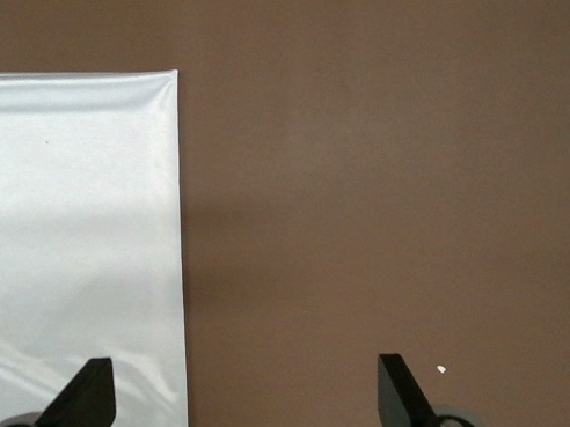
Need depth of the cloth seen at (33, 208) from the camera. (Unit: inches)
19.9 in

How far back from the lens is pixel (5, 159) (inches)?
19.6 in

Depth to pixel (219, 297), please. (Unit: inches)
21.2 in

What's the camera's distance to pixel (121, 67) (inches)?
19.6 in

If I drew a straight line from the cloth seen at (33, 208) to pixel (395, 249), how long would it be (inches)?
16.7 in

Depth reading at pixel (446, 102) (inches)?
20.5 in

